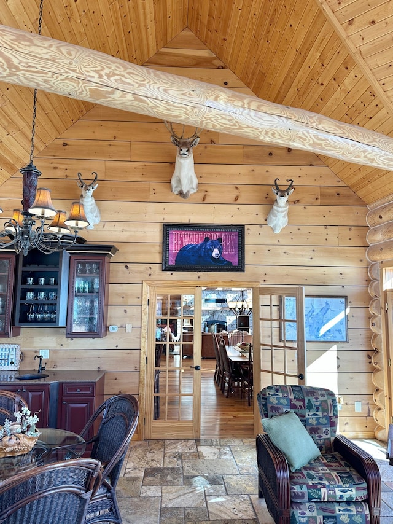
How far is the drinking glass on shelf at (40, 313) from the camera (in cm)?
441.0
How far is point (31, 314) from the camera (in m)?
4.398
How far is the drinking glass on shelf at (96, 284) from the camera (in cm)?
458.6
